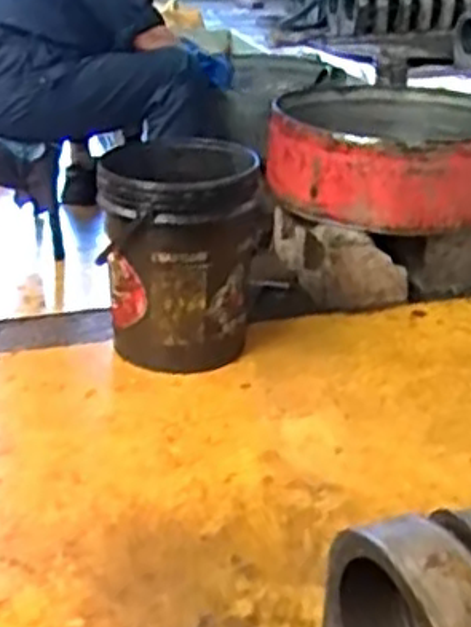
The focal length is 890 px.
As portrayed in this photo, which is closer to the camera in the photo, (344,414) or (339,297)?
(344,414)

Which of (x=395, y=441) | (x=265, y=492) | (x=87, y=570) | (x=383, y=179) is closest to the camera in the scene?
(x=87, y=570)

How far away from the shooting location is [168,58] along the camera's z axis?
216.9 cm

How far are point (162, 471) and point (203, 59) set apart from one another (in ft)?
4.400

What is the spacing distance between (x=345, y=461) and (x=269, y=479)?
14.0 centimetres

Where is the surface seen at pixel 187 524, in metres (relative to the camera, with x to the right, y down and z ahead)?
(-0.073, 0.314, 1.361)

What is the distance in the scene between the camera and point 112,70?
6.988 feet

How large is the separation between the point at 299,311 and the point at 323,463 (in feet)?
2.025

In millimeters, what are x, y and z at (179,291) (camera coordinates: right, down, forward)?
(-104, -42, 1655)

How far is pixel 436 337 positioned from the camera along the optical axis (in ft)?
6.370

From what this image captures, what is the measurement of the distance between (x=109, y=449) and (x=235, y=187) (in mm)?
508

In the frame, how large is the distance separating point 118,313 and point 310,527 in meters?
0.612

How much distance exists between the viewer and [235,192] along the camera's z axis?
1581 millimetres

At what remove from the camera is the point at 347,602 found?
108.4 centimetres

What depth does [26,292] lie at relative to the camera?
2.240 metres

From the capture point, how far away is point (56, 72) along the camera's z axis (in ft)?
6.708

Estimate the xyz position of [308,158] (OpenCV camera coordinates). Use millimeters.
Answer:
(163, -345, 1974)

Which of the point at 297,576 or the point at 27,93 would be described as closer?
the point at 297,576

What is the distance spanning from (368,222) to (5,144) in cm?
90.3

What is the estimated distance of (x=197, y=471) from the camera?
1.477 meters

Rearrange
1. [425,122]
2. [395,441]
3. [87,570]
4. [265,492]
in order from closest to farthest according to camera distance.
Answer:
[87,570]
[265,492]
[395,441]
[425,122]

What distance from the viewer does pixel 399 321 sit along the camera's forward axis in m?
1.992

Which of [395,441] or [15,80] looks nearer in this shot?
[395,441]
